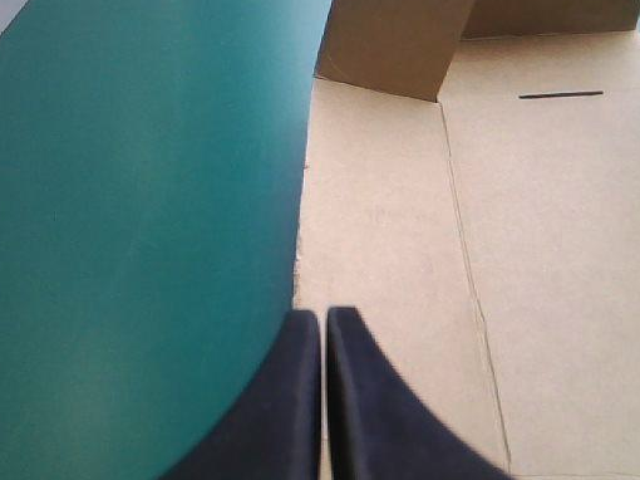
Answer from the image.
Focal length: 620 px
**Estimate the real-world distance between the spot at pixel 97,292 and the spot at pixel 218,33.
A. 12.6 inches
B. 24.6 inches**
A.

**Estimate the real-world distance between the spot at pixel 79,231 and the spot at pixel 608,62.
A. 69.5 inches
B. 16.5 inches
C. 33.9 inches**
B.

**Estimate the real-world distance between the spot at pixel 52,11 and the spot at pixel 561,24.
A. 19.5 inches
B. 9.4 inches**
A.

**How far does the spot at pixel 79,231 lie from the point of view of this shot?
A. 29.0 inches
B. 54.4 inches
C. 102.4 inches
D. 15.4 inches**
D.

**The spot at pixel 304,133 — depth?
A. 5.6 inches
B. 18.0 inches
C. 12.2 inches
D. 8.3 inches**
B.

**What depth would a depth sensor at the camera report for the spot at pixel 561,24?
A. 31.0 inches
B. 20.3 inches**
B.

